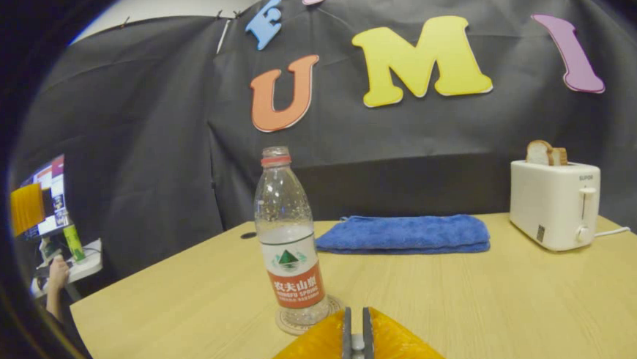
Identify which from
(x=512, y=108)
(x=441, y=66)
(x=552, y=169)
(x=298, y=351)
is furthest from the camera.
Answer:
(x=441, y=66)

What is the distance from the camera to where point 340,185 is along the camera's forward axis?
27.55 inches

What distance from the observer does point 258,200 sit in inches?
8.60

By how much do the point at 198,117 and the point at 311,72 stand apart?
58.2 cm

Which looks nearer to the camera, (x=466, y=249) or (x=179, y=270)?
(x=466, y=249)

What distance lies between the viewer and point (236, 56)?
977 mm

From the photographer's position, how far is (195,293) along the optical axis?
333 millimetres

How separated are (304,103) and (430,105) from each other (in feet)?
1.34

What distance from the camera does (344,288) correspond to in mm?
310

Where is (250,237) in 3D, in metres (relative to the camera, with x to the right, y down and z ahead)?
(-0.207, 0.189, 0.658)

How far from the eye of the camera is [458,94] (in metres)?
0.49

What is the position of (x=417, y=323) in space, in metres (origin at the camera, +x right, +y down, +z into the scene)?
(0.104, 0.179, 0.195)

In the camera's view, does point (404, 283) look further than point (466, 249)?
No

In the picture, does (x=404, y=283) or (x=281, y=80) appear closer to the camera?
(x=404, y=283)

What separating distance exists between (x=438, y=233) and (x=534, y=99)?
47.1cm

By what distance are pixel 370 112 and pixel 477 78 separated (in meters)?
0.33

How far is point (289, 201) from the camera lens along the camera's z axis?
214mm

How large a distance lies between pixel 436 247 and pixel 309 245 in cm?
27.7

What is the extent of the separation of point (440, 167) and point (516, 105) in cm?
28.8

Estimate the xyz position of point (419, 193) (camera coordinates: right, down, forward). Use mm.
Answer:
(269, 40, 585)

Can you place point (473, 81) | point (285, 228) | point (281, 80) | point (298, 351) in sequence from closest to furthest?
point (298, 351) < point (285, 228) < point (473, 81) < point (281, 80)

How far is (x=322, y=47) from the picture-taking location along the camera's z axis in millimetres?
732

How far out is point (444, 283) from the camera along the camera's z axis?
26.5 cm
